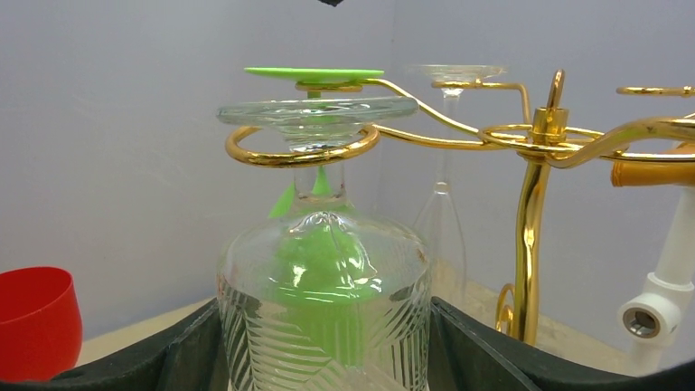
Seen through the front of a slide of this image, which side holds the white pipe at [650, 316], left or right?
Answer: right
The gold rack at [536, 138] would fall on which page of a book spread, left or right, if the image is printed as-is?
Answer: right
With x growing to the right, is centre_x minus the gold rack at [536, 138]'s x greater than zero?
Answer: no
